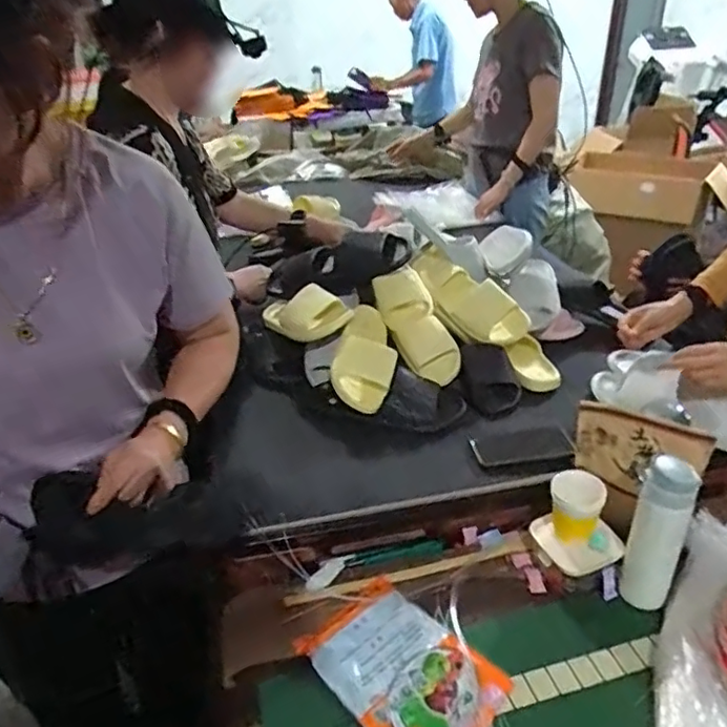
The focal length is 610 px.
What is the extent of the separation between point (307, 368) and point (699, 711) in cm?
74.5

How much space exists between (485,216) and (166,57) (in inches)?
40.74

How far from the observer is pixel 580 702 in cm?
71.9

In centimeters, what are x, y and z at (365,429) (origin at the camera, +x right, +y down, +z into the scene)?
(0.3, 11.0, 102.1)

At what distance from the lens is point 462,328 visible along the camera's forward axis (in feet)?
3.72

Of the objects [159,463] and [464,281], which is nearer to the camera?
[159,463]

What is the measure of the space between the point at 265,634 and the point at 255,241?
1.04 metres

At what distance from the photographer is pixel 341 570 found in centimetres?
90.7

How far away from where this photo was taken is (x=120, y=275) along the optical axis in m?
0.74

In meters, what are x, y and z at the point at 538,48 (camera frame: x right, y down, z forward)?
(0.463, -0.833, 1.615)

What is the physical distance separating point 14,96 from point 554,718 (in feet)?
2.69

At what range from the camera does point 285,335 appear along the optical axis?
113.6 centimetres

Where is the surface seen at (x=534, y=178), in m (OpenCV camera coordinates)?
(0.507, -0.551, 1.813)

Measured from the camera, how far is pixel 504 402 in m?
1.05

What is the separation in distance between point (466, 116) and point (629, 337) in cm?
131.4

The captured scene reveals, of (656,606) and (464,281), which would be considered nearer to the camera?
(656,606)

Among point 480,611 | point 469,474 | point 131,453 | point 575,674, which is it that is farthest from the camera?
point 469,474

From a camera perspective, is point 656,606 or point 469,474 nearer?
point 656,606

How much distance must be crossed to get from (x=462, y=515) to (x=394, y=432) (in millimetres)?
174

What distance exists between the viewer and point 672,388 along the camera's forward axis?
101.1 centimetres

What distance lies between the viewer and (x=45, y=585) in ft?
2.54

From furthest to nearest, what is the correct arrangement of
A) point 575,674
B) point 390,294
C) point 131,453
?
point 390,294 → point 575,674 → point 131,453

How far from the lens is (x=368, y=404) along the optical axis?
1026 mm
